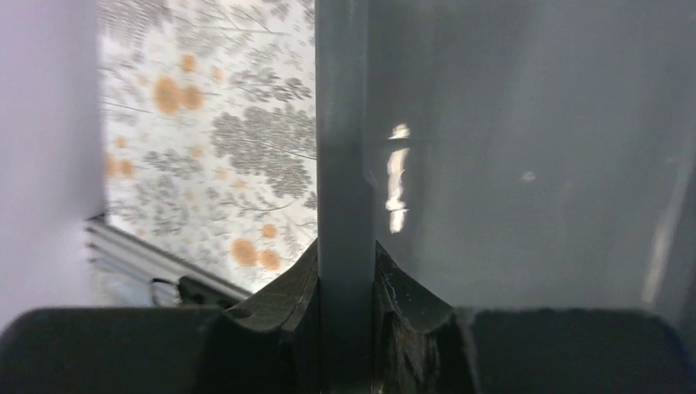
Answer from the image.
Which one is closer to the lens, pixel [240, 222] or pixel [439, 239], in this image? pixel [439, 239]
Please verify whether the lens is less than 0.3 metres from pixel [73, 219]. nope
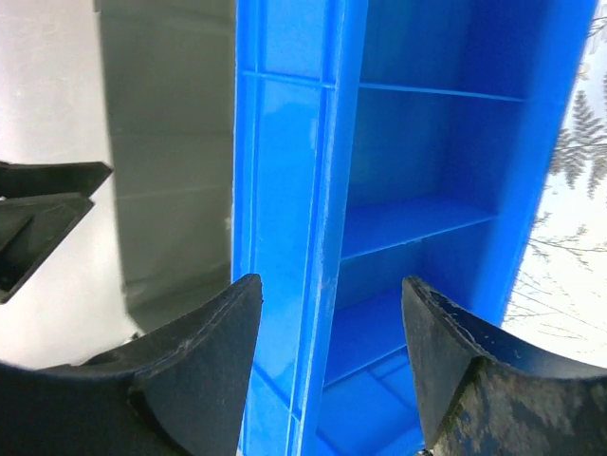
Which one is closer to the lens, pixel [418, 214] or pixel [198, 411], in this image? pixel [198, 411]
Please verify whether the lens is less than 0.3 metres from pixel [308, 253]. yep
